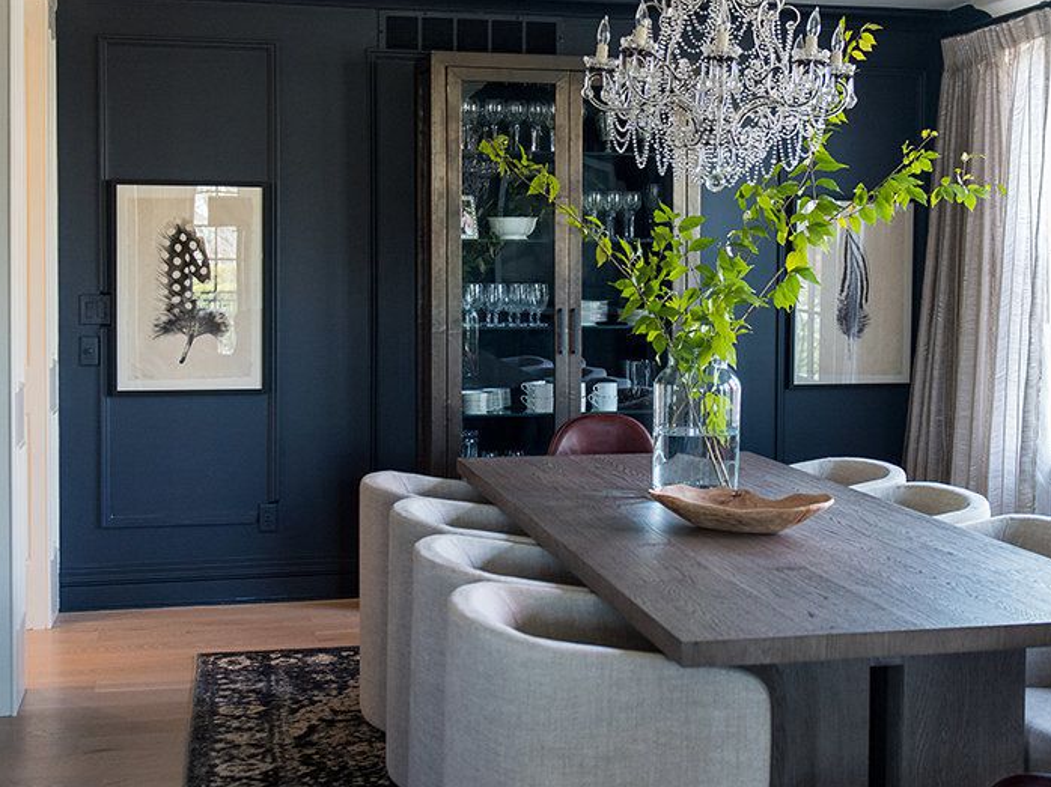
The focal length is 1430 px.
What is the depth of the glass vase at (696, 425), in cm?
348.2
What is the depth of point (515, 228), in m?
5.73
